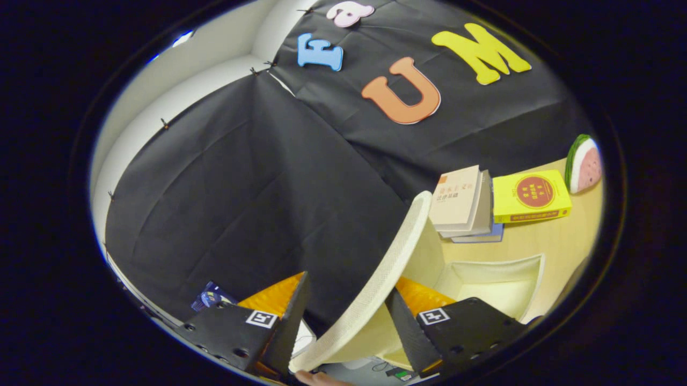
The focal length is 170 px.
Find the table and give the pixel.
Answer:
(558, 241)

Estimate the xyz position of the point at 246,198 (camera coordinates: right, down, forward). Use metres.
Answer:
(-0.547, 0.015, 0.812)

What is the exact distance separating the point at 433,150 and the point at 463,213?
0.464m

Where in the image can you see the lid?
(375, 284)

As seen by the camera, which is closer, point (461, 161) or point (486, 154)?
point (486, 154)

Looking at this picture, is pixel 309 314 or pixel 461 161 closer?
pixel 461 161

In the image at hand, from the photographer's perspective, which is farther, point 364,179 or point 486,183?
point 364,179

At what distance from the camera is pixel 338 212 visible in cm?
95.7

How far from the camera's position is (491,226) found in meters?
0.346

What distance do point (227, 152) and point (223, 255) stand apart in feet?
2.158

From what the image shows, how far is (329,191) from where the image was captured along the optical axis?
0.961 metres

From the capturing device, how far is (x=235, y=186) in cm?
79.1

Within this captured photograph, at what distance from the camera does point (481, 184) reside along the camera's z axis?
0.434 m

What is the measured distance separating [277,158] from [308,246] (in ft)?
1.963

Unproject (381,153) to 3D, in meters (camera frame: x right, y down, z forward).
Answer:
(0.189, -0.276, 0.954)

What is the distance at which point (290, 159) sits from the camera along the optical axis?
940mm

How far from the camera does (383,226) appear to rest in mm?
981

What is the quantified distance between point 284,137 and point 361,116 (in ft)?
1.561

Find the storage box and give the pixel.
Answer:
(499, 279)

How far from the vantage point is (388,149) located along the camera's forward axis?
88.9 centimetres
